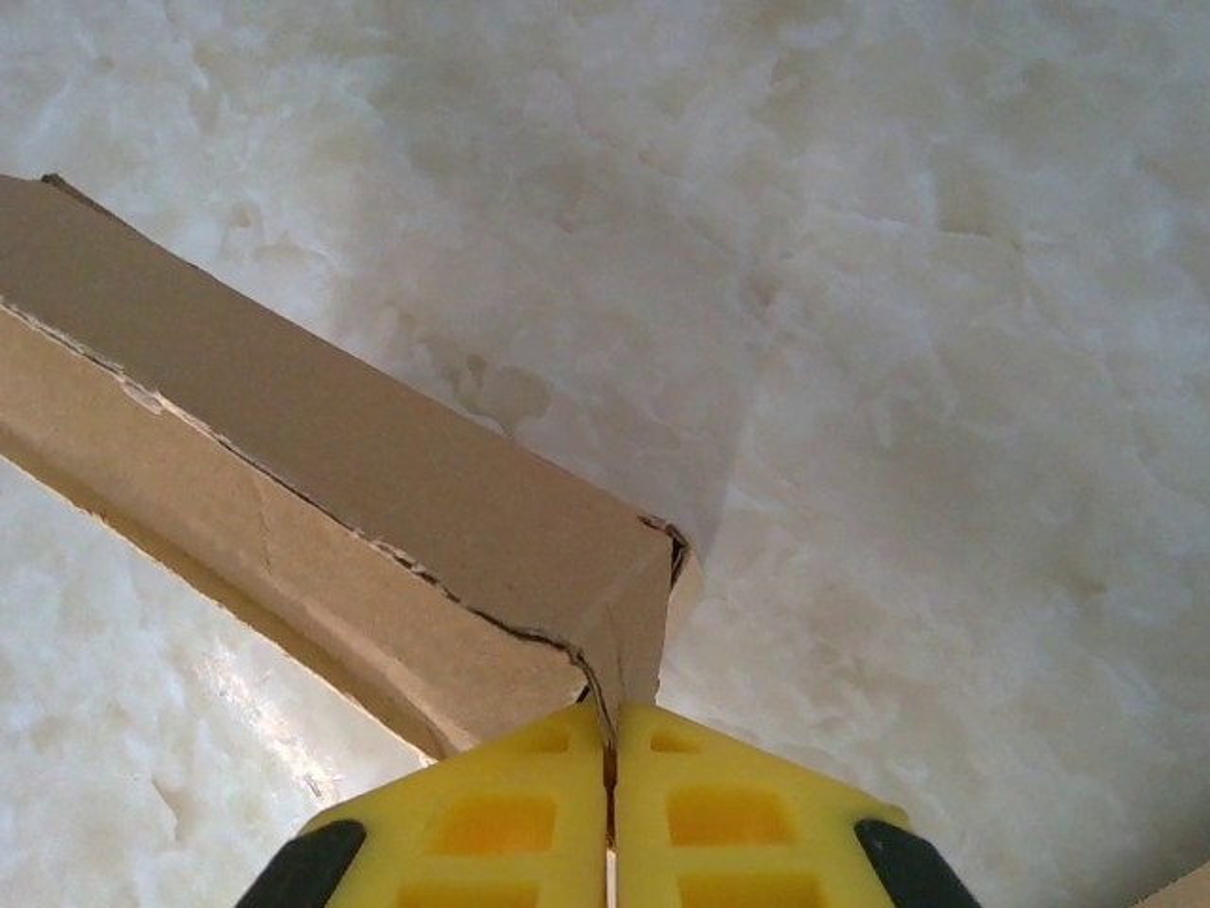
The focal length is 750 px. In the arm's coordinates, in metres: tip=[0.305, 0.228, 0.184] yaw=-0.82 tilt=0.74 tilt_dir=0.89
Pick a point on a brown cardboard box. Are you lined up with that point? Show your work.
Brown cardboard box: at (467, 587)
Where the gripper would land, going straight down: (668, 701)
Gap right in the picture ≈ -0.014 m
Gap up in the picture ≈ 0.017 m
Picture right, in the arm's axes = (cos(yaw), sin(yaw)) = (cos(-0.82), sin(-0.82)) = (0.682, -0.731)
Picture up, in the arm's axes = (-sin(yaw), cos(yaw)) = (0.731, 0.682)
Move = gap right · picture right + gap up · picture up = -0.014 · (0.682, -0.731) + 0.017 · (0.731, 0.682) = (0.003, 0.022) m
New position = tip + move = (0.305, 0.228) + (0.003, 0.022) = (0.308, 0.250) m
Distance to move = √(0.003² + 0.022²) = 0.022 m
Lined up (within 0.02 m)? 0.022 ≥ 0.02, so no
